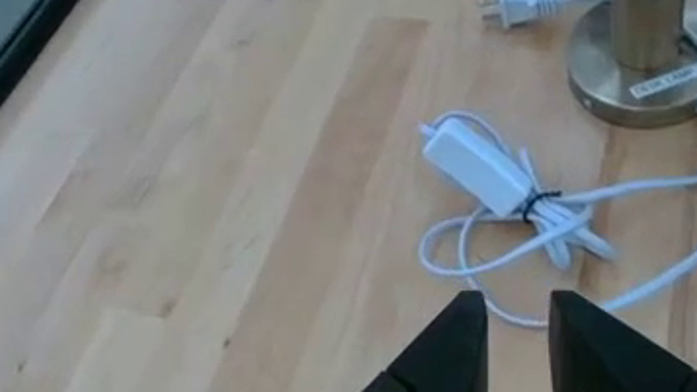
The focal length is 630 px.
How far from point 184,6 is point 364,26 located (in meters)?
0.175

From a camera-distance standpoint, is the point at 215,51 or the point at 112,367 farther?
the point at 215,51

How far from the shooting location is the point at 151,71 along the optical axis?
53.2 centimetres

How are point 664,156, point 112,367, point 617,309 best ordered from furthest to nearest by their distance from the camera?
point 112,367
point 664,156
point 617,309

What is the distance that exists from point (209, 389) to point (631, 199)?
0.257m

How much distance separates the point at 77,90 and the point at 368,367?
14.06 inches

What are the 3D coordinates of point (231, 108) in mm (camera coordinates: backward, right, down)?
(-479, -82, -64)

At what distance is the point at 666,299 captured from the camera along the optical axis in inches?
11.71

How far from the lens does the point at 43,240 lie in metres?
0.472

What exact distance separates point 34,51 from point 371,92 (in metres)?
0.328

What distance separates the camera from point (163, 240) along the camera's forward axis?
0.434 metres

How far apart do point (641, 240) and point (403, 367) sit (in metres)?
0.284

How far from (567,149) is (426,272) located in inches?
4.39

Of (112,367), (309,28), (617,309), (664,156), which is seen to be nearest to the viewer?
(617,309)

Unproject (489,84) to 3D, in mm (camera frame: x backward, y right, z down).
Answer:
(-408, 93, -73)

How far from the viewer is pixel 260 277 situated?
0.393 metres

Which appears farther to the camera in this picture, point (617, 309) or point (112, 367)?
point (112, 367)

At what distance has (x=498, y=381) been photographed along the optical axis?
0.308 metres

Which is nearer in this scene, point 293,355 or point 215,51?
point 293,355

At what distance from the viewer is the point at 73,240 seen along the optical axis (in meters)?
0.463

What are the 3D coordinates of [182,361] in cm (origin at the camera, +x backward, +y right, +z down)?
(-38.2, -9.3, 9.5)

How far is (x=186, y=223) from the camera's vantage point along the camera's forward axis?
0.436m

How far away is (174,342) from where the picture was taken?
390 mm
